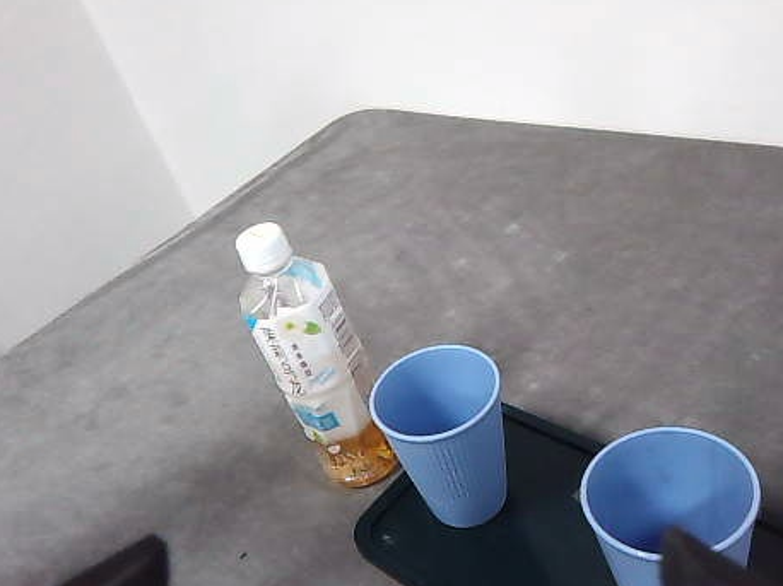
- Which horizontal direction in the frame leads the blue cup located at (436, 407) to the bottle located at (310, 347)?
- Left
- Determine whether a 0.2 m forward translation of the gripper leaves the fingertips short of the point level with the blue cup.
- Yes
